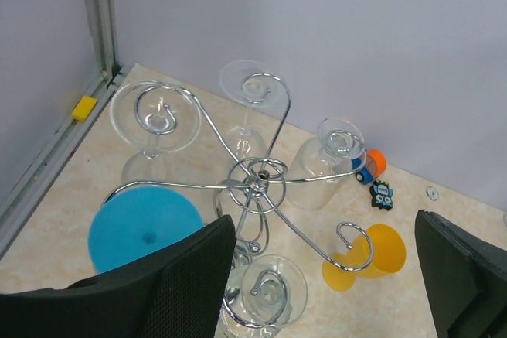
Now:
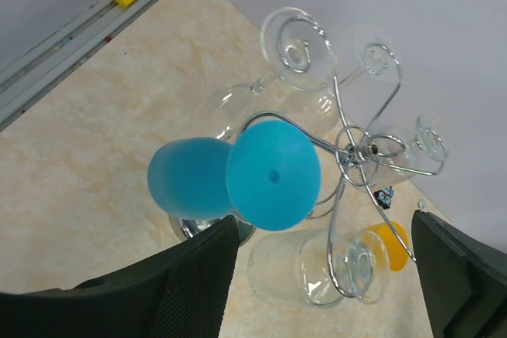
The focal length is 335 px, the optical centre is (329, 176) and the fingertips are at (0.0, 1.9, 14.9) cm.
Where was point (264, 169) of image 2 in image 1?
[136, 233]
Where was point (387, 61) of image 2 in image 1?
[269, 85]
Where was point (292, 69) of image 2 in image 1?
[160, 133]
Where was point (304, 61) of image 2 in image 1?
[169, 122]
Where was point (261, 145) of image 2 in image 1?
[124, 214]
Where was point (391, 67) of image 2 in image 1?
[275, 89]
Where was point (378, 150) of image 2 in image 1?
[269, 174]
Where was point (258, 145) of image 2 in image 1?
[121, 216]
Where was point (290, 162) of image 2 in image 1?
[163, 220]
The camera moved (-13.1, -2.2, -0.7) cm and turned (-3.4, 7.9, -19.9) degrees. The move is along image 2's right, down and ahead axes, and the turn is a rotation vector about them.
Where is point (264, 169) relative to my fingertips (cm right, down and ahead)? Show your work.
Same point in image 1: (136, 233)
Lens distortion: small
Corrected for the turn = (136, 233) rotated by (3.4, -7.9, 19.9) degrees = (65, 134)
Shift in x = 65 - 264 = -199 px
Pixels from centre = 65 - 329 = -264 px
Depth = (focal length × move right - pixels from centre × move ahead) / shift = (335 × (-13.1) - (-264) × (-0.7)) / (-199) = (-4388.5 - 184.8) / (-199) = -4573.3 / (-199) = 23.0 cm
Right of the camera = (x - centre x) × depth / focal length = (264 - 329) × 23.0 / 335 = -4.5 cm
Down from the camera = (y - centre y) × depth / focal length = (169 - 176) × 23.0 / 335 = -0.5 cm
From the fingertips = (right, down, depth) - fingertips = (-4.5, -0.5, 23.0) - (0.0, 1.9, 14.9) = (-4.5, -2.4, 8.1) cm
Between the fingers? no
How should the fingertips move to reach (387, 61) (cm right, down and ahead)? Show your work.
Same point in image 1: (269, 85)
Lens distortion: small
Corrected for the turn = (269, 85) rotated by (3.4, -7.9, 19.9) degrees = (259, 37)
Shift in x = 259 - 387 = -128 px
Pixels from centre = 259 - 329 = -70 px
Depth = (focal length × move right - pixels from centre × move ahead) / shift = (335 × (-13.1) - (-70) × (-0.7)) / (-128) = (-4388.5 - 49) / (-128) = -4437.5 / (-128) = 34.7 cm
Right of the camera = (x - centre x) × depth / focal length = (387 - 329) × 34.7 / 335 = 6.0 cm
Down from the camera = (y - centre y) × depth / focal length = (61 - 176) × 34.7 / 335 = -11.9 cm
From the fingertips = (right, down, depth) - fingertips = (6.0, -11.9, 34.7) - (0.0, 1.9, 14.9) = (6.0, -13.8, 19.8) cm
Between the fingers? no
